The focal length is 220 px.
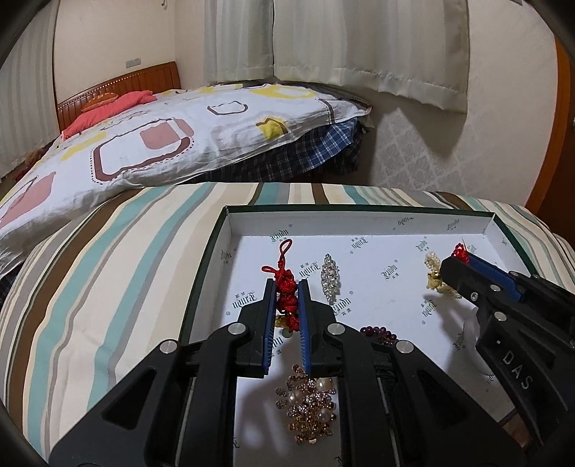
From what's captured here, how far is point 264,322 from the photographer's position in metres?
0.08

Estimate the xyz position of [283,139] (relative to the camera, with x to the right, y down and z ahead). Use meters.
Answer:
(-0.013, -0.250, 0.562)

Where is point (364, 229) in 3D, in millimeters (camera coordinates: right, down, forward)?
(76, -3, 211)

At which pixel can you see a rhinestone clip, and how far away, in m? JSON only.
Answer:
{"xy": [330, 274], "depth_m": 0.177}

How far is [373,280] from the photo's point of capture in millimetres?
174

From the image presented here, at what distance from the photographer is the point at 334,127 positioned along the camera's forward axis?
0.66 meters

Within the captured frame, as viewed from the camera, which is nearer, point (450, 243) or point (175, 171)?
point (450, 243)

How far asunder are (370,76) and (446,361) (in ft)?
2.75

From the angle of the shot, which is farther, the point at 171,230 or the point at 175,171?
the point at 175,171

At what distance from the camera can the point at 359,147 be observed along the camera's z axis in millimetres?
873

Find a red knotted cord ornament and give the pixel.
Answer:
(285, 283)

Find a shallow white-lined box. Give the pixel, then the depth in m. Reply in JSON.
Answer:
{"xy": [359, 219], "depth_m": 0.204}

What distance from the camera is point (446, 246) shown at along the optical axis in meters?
0.20

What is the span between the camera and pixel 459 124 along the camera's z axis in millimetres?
519

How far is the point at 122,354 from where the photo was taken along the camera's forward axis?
0.374 ft

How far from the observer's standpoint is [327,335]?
7.3 cm

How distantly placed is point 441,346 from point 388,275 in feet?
0.26

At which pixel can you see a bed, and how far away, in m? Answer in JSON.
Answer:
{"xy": [161, 125], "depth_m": 0.469}

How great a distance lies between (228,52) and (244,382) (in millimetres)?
1420

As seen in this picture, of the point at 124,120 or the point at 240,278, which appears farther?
the point at 124,120

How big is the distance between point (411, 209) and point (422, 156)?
686 millimetres
